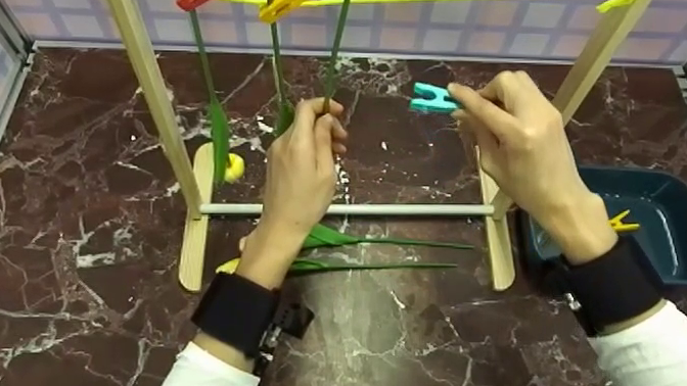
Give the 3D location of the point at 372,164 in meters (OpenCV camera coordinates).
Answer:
(0.045, -0.044, 0.822)

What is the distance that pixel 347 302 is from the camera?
72.9cm

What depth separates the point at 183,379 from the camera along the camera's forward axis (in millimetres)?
444

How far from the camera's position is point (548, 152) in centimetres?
41.8

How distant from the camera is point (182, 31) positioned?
0.933 m

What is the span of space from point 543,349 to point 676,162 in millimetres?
393

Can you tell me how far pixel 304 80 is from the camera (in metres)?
0.889

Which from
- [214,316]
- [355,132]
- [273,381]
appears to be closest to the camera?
[214,316]

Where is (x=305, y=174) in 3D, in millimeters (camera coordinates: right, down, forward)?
(-34, -17, 478)

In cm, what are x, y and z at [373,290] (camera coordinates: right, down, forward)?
(4.0, 13.1, 73.6)

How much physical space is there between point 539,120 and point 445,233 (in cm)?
38.8

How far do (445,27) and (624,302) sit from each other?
0.593 m

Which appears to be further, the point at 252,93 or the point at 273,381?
the point at 252,93

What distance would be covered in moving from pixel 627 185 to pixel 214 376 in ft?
2.216

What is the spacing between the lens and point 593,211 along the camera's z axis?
0.442m

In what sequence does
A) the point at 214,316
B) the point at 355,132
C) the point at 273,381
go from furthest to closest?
the point at 355,132 → the point at 273,381 → the point at 214,316

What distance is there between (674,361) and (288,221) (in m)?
0.322

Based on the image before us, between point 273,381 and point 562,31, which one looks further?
point 562,31

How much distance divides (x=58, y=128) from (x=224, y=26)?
0.312m

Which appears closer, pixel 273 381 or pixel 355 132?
pixel 273 381

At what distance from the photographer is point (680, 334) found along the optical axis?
0.428 meters

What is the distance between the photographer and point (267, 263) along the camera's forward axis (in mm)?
475

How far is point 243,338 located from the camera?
0.452 m
